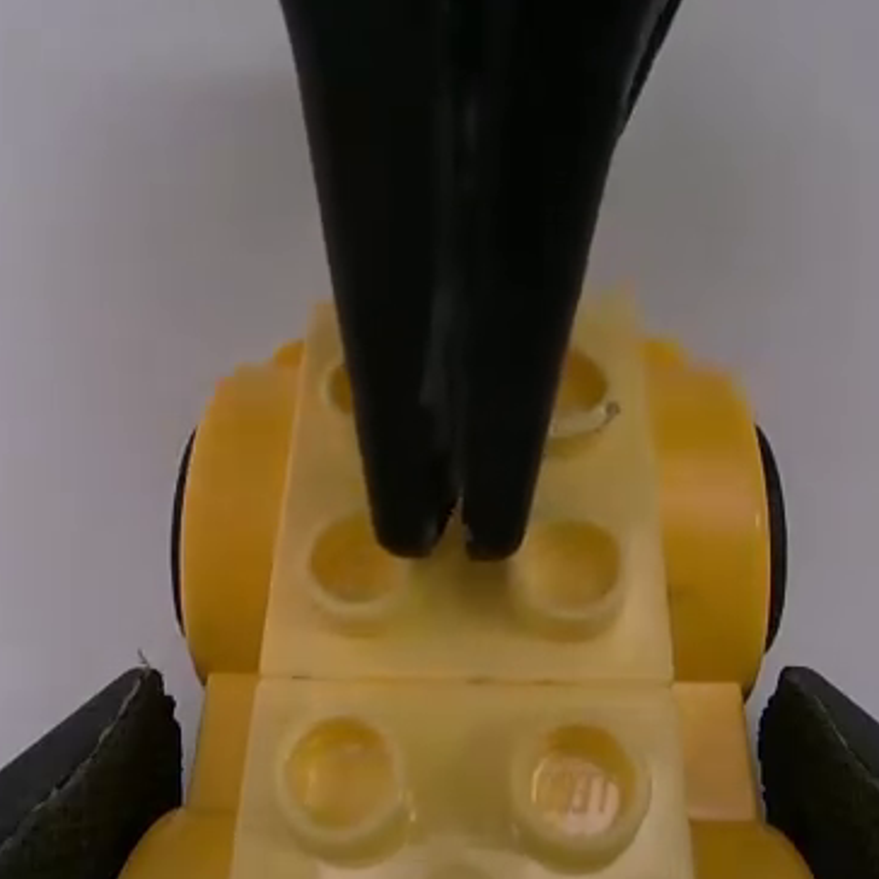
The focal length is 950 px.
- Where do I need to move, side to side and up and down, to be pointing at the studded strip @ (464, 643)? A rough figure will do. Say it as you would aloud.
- Right: zero inches and up: one inch.
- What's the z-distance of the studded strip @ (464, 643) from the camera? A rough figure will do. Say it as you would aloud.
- Three inches.
